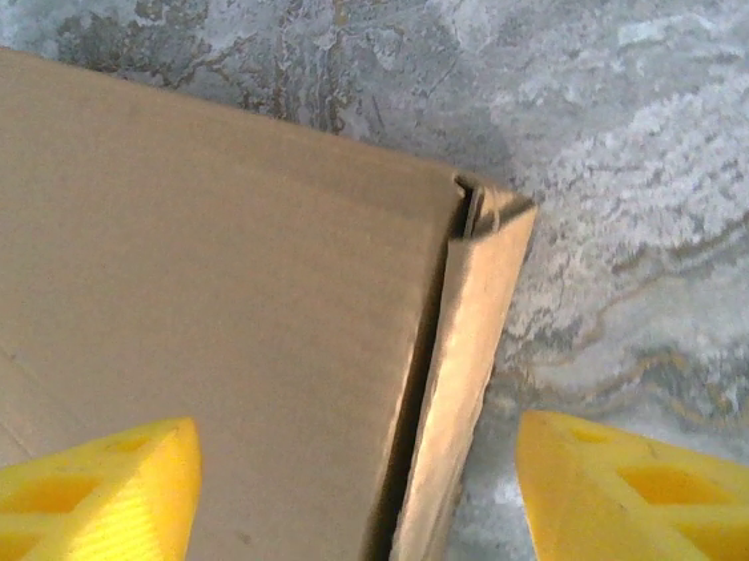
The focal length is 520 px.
Which direction and how far sideways to align the fingertips with the box @ (152, 254) (cm)? Number only. Count right as positive.
-6.3
How far forward of the tool tip is the box @ (152, 254), along the tool axis (cm)? Number only.
7.4
